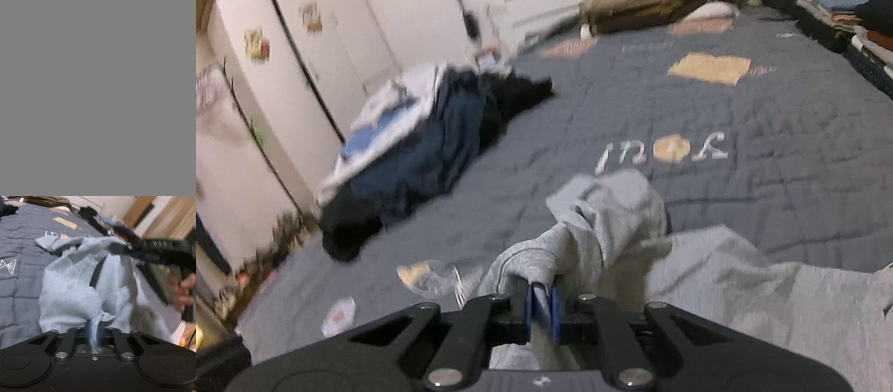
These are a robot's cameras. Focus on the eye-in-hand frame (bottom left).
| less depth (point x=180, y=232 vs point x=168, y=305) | Point x=168, y=305 |
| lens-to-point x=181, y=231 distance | 1.074 m |
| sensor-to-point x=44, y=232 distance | 0.400 m |
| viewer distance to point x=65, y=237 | 0.456 m |
